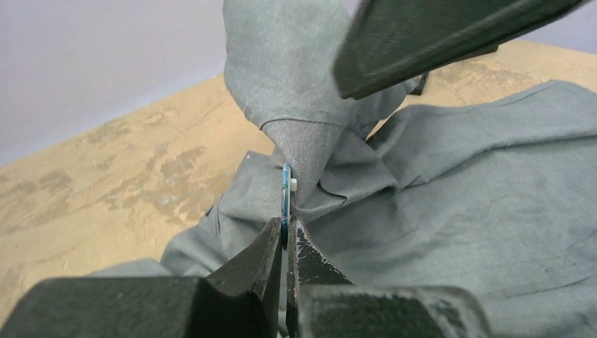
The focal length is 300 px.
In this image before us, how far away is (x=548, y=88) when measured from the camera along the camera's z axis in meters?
0.367

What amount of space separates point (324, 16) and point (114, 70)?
420 mm

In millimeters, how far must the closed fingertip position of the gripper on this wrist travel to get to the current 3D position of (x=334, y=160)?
60

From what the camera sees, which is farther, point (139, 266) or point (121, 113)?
point (121, 113)

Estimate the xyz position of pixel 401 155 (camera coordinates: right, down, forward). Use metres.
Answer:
(0.098, -0.016, 0.301)

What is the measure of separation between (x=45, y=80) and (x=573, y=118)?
2.166 ft

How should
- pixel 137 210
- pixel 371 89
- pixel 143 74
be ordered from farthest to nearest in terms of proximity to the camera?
pixel 143 74, pixel 137 210, pixel 371 89

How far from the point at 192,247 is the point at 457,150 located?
255 millimetres

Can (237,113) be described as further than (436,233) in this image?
Yes

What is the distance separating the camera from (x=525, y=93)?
365 millimetres

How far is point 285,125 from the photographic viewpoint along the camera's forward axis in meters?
0.161

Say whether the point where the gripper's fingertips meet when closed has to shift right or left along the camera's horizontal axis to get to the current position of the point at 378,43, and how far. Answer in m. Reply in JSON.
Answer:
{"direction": "right", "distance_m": 0.033}

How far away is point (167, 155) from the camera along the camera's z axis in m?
0.379

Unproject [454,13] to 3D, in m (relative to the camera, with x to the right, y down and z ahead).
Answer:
(0.044, -0.046, 0.086)

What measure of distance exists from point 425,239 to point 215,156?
0.822 feet

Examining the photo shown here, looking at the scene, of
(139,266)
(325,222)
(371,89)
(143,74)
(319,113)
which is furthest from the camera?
(143,74)

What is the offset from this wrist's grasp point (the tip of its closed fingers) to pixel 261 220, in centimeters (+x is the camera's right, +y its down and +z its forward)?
(-1.6, 0.3, 2.7)

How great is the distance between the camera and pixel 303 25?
17.5 centimetres

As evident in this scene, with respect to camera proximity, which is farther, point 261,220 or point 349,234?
point 349,234

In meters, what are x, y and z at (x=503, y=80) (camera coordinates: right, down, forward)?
(0.269, -0.123, 0.402)

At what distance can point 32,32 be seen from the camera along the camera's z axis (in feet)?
1.263

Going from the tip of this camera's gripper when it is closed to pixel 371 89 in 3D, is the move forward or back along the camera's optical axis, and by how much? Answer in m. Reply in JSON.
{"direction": "back", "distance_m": 0.042}

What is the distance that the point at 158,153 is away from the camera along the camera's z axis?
1.264 feet

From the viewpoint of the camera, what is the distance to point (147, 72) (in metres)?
0.488

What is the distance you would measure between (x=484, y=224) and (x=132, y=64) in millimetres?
517

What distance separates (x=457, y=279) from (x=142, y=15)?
520 millimetres

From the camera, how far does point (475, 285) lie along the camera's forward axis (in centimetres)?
20.6
